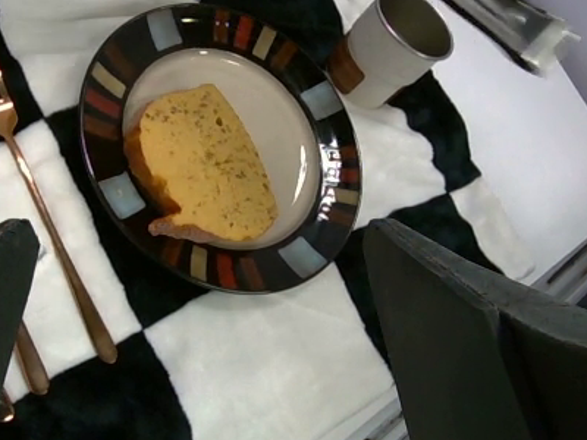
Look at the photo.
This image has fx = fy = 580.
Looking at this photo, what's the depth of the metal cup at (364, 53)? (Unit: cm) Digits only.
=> 46.2
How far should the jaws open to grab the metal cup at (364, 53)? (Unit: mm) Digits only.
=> 67
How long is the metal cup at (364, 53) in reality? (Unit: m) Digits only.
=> 0.102
